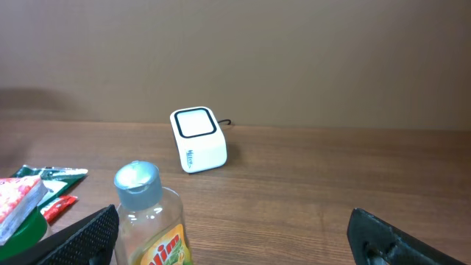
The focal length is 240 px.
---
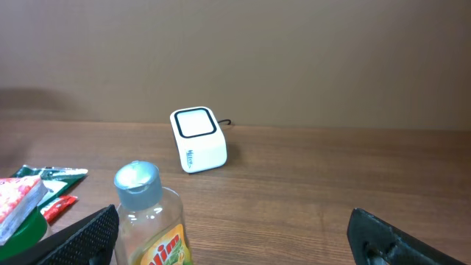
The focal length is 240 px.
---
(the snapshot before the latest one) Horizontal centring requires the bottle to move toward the right.
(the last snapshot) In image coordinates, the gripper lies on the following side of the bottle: right.
